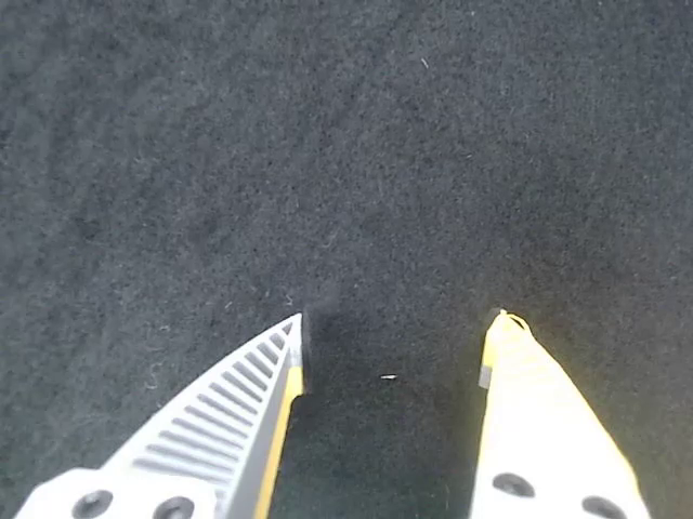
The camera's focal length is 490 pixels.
Check whether the distance from the camera to the spot at <96, 121> is below 21 centimetres. Yes or no? Answer: yes
What's the distance to the spot at <110, 341> from the camera position? Reply in plain English. Answer: From the viewpoint of this photo, the spot at <110, 341> is 13.2 centimetres away.
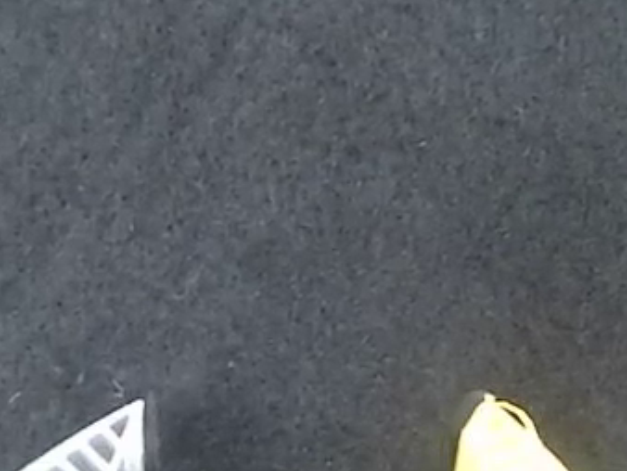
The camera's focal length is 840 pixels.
Check whether the distance from the camera to the spot at <26, 110> is below 35 centimetres. Yes or no? Answer: yes
What's the distance to the spot at <242, 152> from the camera position? Reply in plain English. Answer: From the viewpoint of this photo, the spot at <242, 152> is 14.9 centimetres away.
